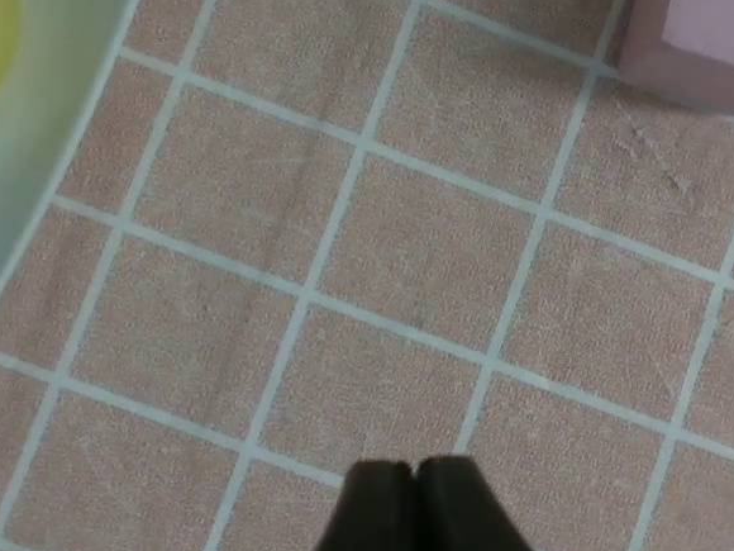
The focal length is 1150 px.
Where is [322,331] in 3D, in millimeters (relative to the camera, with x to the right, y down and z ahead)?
(-11, 14, 283)

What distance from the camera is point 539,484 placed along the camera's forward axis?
28.5cm

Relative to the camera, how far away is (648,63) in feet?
0.900

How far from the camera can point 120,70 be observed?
0.284 metres

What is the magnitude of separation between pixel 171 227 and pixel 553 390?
10.3 centimetres

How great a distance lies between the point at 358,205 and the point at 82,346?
2.98 inches

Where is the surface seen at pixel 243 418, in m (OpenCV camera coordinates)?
(-0.030, 0.035, 0.281)

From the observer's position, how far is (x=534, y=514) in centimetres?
28.4

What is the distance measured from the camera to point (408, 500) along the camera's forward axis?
0.341ft

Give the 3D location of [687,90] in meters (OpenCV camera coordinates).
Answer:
(0.079, -0.046, 0.283)

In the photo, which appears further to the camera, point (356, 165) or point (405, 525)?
point (356, 165)

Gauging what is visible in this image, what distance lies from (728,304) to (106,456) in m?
0.159

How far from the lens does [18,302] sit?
27.9 centimetres

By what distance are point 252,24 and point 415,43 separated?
1.63 inches

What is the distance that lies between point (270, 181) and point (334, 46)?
0.038m

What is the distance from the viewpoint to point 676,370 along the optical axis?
11.38 inches

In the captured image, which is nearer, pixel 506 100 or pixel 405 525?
pixel 405 525

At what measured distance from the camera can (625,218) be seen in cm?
29.1

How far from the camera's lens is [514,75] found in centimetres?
29.1

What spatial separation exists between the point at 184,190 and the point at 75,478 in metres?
0.074
